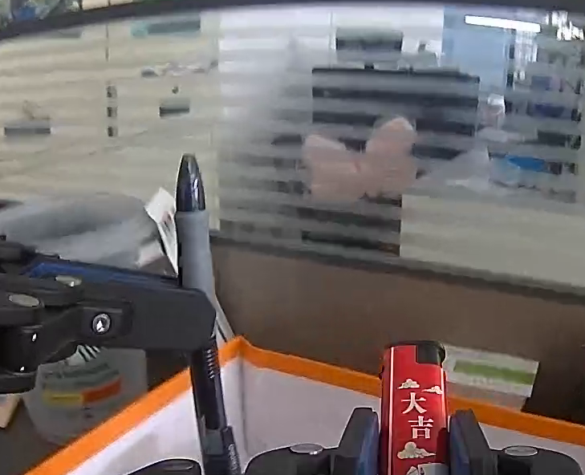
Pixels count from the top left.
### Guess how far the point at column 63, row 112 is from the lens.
Approximately 24.7 inches

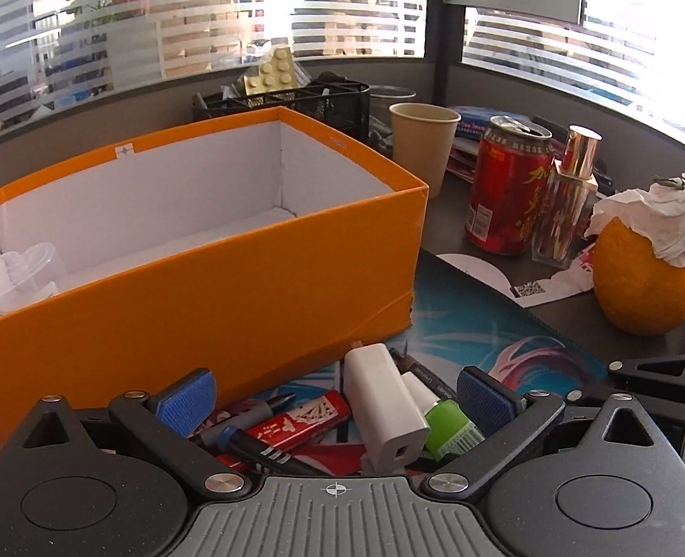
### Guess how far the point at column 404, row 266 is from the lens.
Approximately 8.2 inches

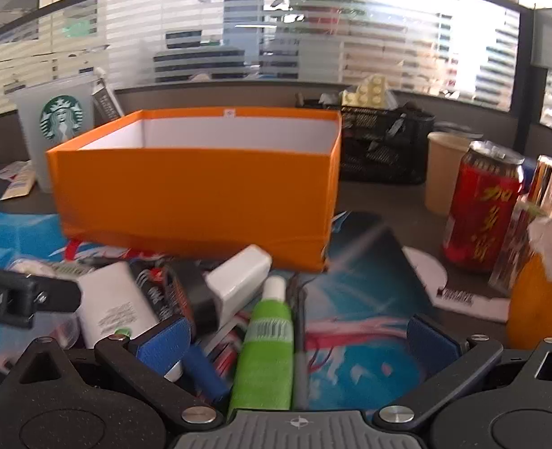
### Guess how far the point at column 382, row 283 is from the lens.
Approximately 10.6 inches

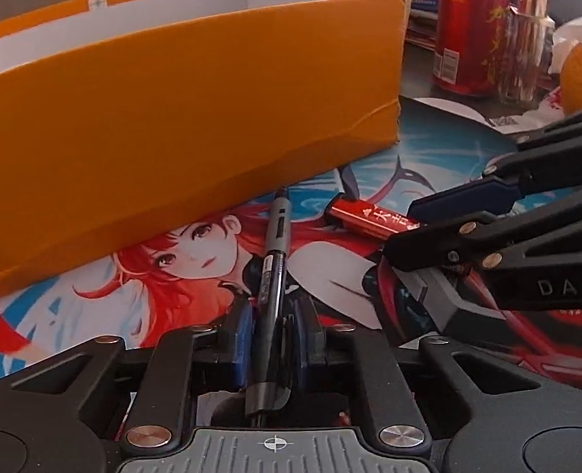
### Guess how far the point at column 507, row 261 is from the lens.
Approximately 4.9 inches

